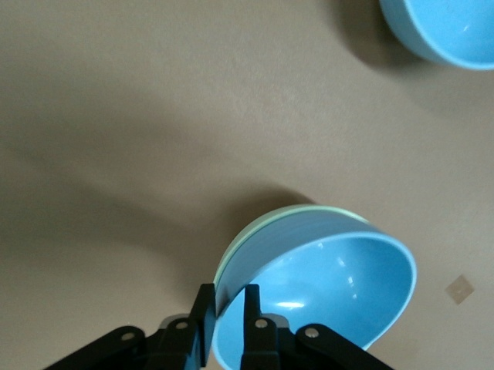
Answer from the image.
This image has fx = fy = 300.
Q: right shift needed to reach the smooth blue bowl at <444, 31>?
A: Yes
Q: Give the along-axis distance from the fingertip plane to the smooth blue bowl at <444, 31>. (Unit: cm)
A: It's 6.1 centimetres.
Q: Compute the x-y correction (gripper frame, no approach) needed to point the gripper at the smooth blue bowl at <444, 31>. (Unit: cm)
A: It's 14.9 centimetres right and 16.9 centimetres up in the gripper's frame.
